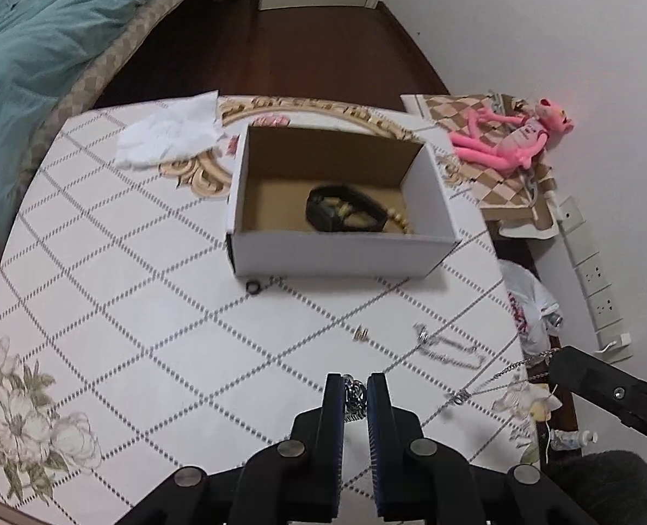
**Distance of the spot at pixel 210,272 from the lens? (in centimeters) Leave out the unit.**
28.3

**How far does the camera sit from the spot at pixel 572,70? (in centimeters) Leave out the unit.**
61.1

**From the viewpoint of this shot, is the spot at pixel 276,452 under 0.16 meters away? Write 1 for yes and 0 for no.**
1

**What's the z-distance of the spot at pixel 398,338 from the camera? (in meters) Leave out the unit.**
0.283

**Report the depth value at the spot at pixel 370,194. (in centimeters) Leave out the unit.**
35.4

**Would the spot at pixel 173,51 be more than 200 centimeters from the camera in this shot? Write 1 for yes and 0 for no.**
0

